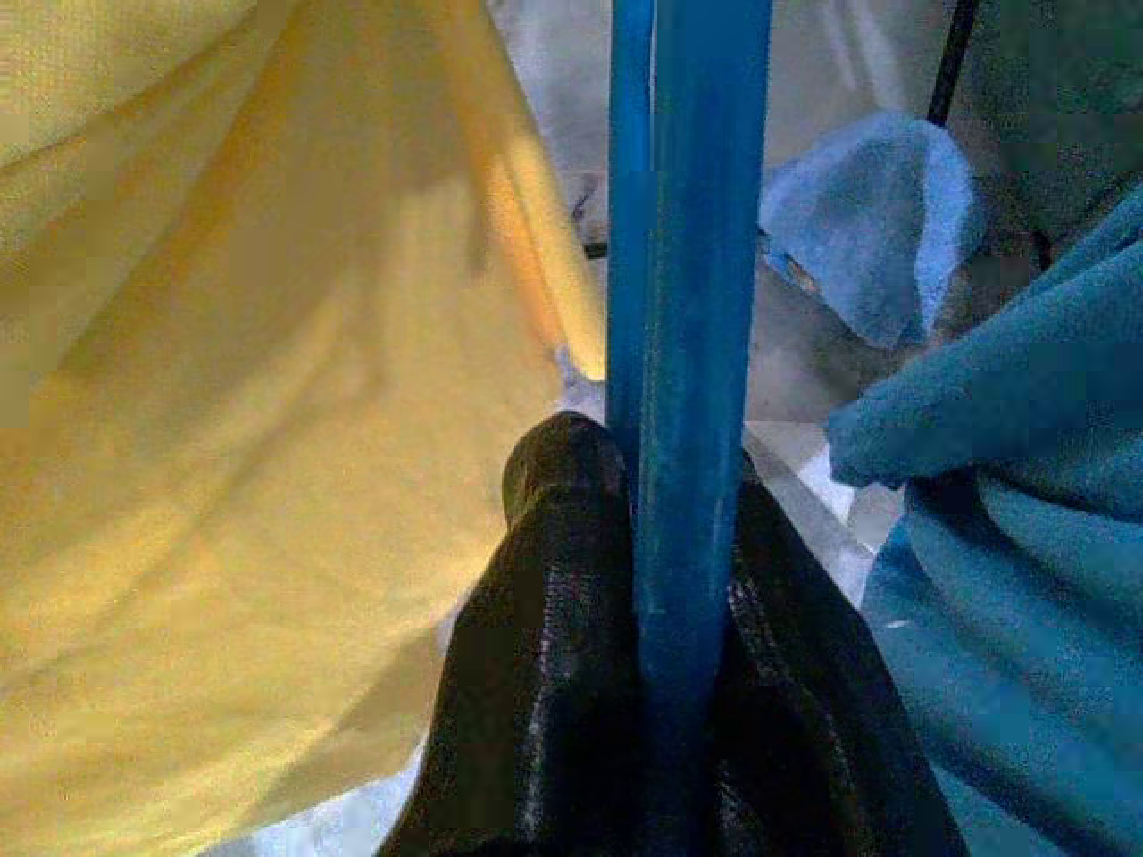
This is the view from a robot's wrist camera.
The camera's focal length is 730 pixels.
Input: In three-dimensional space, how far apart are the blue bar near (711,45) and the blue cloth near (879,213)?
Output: 73.9 cm
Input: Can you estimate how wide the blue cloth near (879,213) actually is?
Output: 19.0 cm
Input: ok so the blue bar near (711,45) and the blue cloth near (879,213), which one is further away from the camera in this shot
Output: the blue cloth
